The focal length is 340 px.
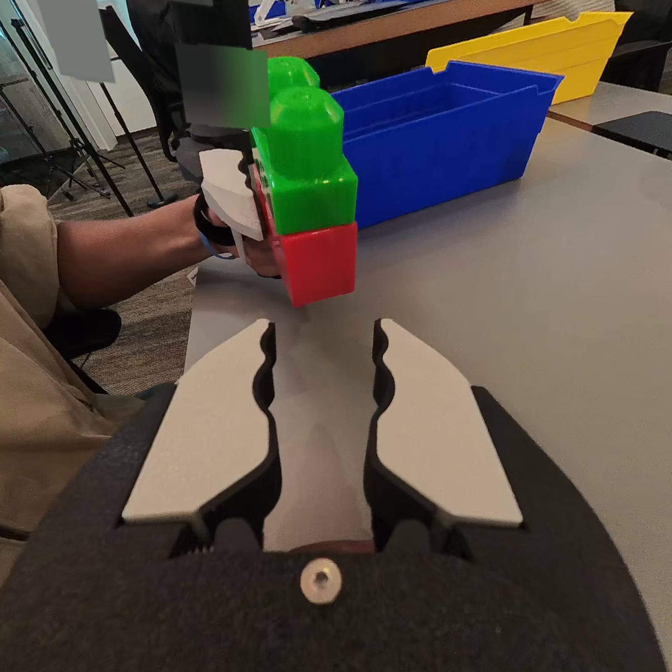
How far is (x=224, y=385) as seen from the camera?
9.1 cm

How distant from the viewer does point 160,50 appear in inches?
57.72

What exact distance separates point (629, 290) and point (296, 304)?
28.9 cm

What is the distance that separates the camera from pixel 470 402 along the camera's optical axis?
0.087 metres

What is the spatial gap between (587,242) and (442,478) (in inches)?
14.63

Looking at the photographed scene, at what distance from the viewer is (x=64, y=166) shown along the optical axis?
11.514ft

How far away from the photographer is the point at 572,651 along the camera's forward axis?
42 millimetres

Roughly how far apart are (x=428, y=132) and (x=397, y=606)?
1.343ft

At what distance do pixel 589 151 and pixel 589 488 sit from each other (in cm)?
48.8

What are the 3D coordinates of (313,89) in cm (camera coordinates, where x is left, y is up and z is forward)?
(0.8, 8.4, 11.9)

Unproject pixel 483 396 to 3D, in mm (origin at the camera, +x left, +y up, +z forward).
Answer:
(-39, -16, 91)

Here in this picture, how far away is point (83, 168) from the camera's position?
3530mm

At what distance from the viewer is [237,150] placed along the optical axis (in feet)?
0.787

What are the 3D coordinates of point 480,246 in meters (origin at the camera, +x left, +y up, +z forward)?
(-0.151, 0.093, 0.361)

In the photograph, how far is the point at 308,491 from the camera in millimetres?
204

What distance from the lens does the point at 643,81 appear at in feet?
3.564

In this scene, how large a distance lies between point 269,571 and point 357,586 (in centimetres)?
1.3

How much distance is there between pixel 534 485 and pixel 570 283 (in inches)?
11.70
